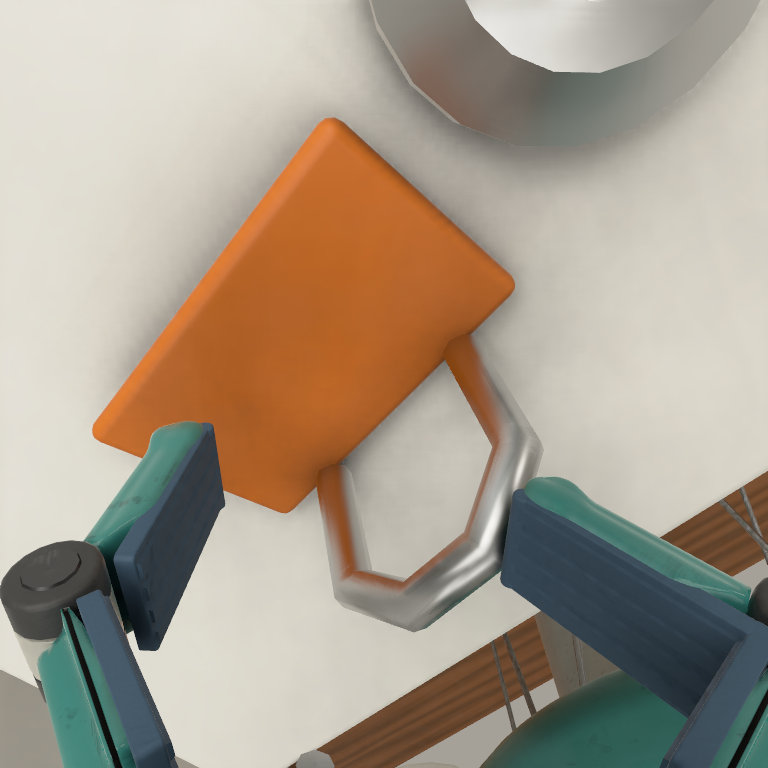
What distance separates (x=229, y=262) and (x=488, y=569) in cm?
9.2

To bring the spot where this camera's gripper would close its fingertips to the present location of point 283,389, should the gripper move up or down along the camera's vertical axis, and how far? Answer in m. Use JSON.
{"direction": "up", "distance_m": 0.020}

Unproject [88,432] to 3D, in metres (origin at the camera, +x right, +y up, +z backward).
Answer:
(-0.097, -0.016, -0.184)

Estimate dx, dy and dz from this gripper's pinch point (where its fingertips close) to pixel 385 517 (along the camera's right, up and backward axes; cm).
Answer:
(-0.3, -2.7, -6.8)

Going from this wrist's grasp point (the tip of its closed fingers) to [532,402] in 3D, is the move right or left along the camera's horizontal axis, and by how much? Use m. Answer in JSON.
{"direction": "right", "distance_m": 0.045}

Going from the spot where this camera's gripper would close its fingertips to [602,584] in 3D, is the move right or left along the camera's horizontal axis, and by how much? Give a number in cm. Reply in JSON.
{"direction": "right", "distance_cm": 3.6}

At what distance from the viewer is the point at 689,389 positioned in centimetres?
18.0

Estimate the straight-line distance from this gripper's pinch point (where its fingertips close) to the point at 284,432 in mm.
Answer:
48

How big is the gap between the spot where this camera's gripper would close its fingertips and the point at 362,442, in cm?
5.4

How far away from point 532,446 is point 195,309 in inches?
3.47

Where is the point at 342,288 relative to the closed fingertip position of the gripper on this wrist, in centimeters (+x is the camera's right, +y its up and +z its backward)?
(-1.4, 4.7, -0.9)

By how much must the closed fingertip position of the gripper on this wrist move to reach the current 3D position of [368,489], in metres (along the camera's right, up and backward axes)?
(-0.009, -0.015, -0.062)

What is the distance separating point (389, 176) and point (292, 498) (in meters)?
0.108

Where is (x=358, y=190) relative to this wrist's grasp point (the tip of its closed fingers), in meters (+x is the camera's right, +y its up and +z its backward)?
(-0.009, 0.067, 0.005)

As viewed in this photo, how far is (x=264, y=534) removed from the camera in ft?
0.673

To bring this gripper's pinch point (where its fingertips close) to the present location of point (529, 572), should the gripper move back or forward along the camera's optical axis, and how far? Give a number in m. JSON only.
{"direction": "back", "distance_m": 0.023}

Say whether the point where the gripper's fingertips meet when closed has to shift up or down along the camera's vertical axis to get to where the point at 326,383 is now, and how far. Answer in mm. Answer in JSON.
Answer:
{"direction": "up", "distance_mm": 22}

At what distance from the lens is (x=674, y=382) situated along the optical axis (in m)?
0.179

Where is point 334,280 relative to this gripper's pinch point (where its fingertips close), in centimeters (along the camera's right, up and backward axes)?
(-1.6, 4.8, -0.7)

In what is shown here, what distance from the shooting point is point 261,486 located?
18.0 centimetres
